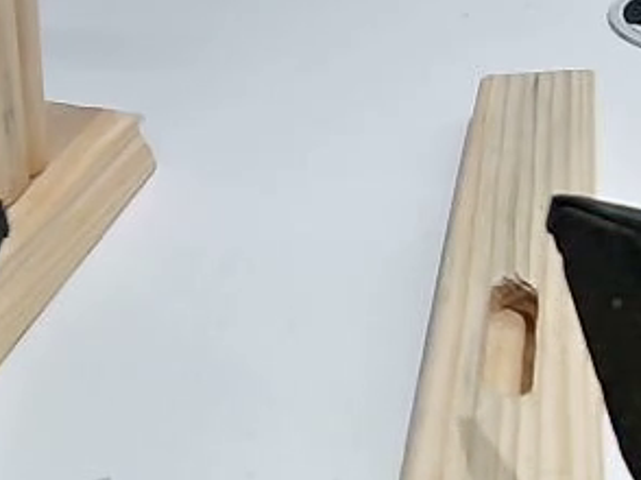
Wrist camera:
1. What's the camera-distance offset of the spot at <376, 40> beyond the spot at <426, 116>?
4.1 centimeters.
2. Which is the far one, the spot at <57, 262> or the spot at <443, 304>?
The spot at <57, 262>.
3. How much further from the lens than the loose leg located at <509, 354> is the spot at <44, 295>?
4.4 centimeters.
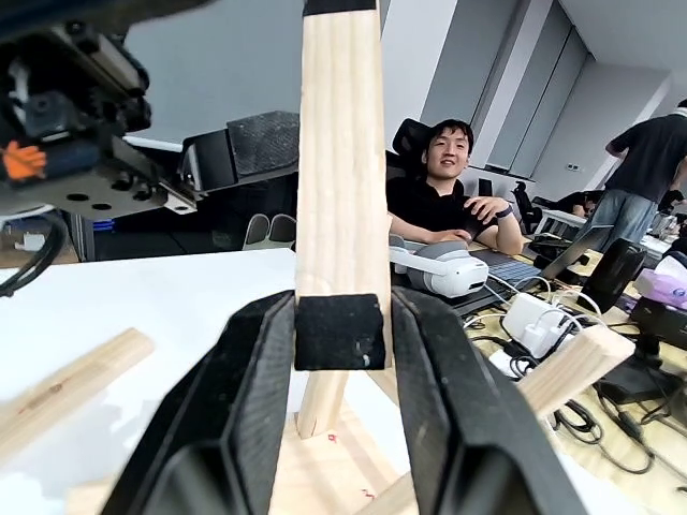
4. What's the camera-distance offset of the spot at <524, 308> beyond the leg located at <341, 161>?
47.4 centimeters.
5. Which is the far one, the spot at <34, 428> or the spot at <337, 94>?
The spot at <34, 428>.
